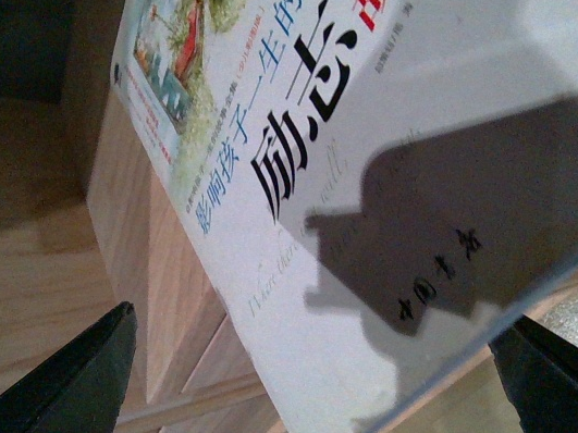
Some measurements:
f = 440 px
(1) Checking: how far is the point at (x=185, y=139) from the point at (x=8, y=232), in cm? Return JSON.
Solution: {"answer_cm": 18.2}
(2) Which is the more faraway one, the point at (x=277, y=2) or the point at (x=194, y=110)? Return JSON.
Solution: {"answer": "point at (x=194, y=110)"}
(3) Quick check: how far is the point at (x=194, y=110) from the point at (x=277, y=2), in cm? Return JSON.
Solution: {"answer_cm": 5.3}
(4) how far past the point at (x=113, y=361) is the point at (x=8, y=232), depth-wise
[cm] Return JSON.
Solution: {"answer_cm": 18.3}
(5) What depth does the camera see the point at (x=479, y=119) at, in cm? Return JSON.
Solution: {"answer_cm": 7.2}
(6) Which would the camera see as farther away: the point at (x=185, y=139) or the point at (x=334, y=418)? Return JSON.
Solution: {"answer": "point at (x=185, y=139)"}
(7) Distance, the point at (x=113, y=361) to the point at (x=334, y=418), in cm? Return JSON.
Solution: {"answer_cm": 5.3}
